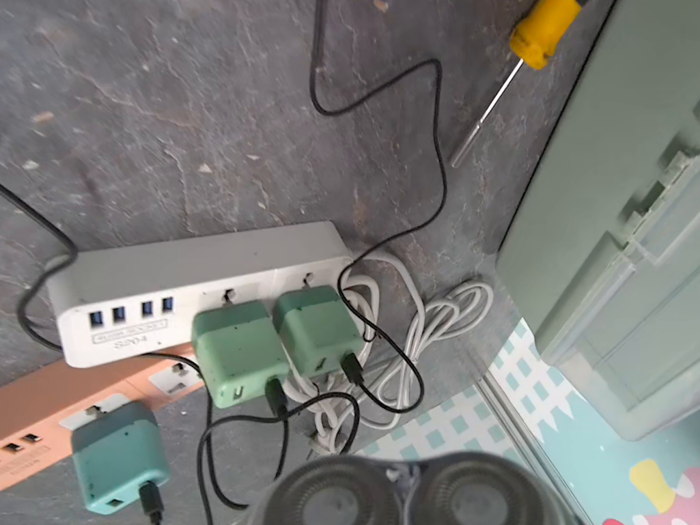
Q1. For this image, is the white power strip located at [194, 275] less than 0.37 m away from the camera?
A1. yes

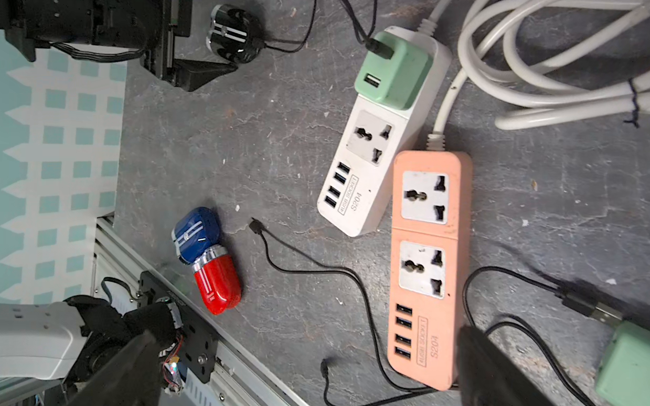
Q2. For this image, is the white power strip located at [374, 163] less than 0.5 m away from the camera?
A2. yes

